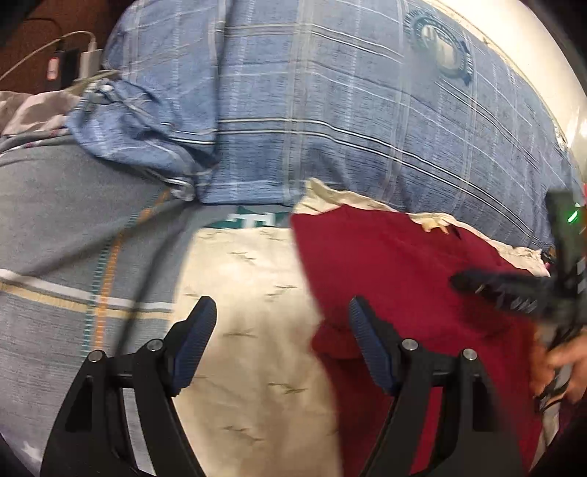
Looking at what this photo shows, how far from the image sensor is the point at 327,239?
21.0cm

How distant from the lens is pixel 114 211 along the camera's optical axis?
0.533 feet

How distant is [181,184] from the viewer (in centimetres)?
23.9

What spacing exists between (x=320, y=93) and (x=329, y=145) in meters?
0.071

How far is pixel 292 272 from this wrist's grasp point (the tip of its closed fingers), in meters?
0.070

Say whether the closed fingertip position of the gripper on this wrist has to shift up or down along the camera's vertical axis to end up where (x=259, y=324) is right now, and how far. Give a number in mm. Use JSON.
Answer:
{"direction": "down", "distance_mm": 27}

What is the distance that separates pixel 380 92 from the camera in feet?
0.786

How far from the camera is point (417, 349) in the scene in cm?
6.6

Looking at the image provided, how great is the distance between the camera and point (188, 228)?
25.4cm

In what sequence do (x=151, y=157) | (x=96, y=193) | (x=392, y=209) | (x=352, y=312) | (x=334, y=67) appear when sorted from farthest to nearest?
1. (x=392, y=209)
2. (x=334, y=67)
3. (x=151, y=157)
4. (x=96, y=193)
5. (x=352, y=312)

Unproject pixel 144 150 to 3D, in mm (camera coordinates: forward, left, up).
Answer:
(199, 151, 99)

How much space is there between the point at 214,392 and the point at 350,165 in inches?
11.30

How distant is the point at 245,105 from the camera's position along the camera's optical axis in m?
0.248

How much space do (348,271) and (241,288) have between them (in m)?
0.090

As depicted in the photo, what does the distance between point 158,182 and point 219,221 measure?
0.091 meters

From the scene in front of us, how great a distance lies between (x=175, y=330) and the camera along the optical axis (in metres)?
0.080

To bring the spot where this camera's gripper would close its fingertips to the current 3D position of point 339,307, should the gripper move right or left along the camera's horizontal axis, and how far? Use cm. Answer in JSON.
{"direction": "right", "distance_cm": 4.1}

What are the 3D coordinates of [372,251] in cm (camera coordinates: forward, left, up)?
(20.0, -8.4, -1.0)

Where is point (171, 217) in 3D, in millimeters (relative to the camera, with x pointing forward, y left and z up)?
(232, 126, 26)

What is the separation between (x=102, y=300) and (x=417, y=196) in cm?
40.2

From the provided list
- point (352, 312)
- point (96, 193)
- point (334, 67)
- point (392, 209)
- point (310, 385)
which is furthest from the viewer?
point (392, 209)

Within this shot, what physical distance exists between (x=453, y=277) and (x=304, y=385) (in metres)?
0.174

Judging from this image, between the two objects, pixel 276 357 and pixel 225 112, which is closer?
pixel 276 357

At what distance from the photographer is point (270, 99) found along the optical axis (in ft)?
0.801

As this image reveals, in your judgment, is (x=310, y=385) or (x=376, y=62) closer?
(x=310, y=385)

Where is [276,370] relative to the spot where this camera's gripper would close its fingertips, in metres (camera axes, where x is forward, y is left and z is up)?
(0.004, 0.004, -0.052)

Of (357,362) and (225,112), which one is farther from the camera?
(225,112)
